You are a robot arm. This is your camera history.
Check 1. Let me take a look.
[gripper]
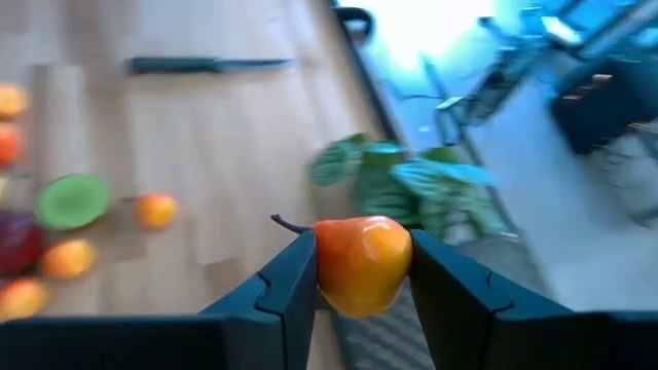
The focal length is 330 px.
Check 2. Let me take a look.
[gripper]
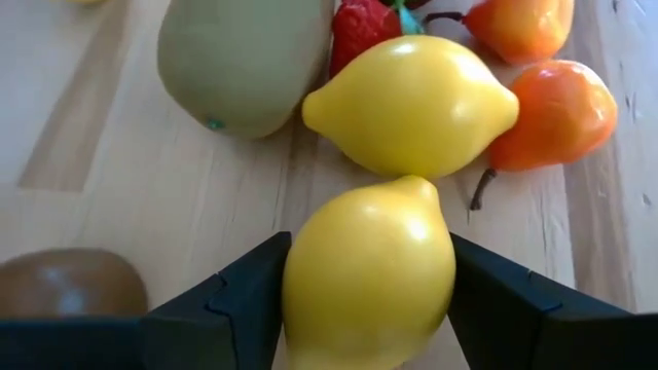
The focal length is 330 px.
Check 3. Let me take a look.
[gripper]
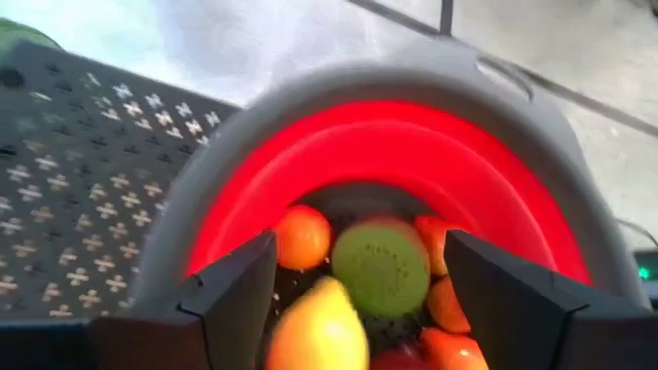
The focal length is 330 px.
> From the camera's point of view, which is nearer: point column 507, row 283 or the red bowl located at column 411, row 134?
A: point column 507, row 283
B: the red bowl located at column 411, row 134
A
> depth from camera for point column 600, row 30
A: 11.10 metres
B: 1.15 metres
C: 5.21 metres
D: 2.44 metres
D
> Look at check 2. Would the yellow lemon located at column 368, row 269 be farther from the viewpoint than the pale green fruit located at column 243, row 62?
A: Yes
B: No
B
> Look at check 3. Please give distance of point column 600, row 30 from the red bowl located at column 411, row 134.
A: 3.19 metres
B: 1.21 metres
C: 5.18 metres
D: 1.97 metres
A
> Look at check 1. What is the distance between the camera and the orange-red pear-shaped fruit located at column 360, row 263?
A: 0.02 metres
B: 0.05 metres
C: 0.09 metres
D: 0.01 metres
C
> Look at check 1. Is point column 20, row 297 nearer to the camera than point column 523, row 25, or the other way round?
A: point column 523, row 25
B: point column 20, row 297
B
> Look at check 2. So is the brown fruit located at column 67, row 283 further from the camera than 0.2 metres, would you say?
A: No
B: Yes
A
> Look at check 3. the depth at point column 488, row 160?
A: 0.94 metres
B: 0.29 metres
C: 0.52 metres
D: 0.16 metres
D
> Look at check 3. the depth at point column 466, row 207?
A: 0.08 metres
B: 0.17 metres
B
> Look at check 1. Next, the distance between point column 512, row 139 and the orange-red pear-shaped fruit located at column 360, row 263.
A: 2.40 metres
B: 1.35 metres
A
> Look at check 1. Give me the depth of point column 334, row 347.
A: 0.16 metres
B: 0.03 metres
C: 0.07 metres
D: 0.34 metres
D
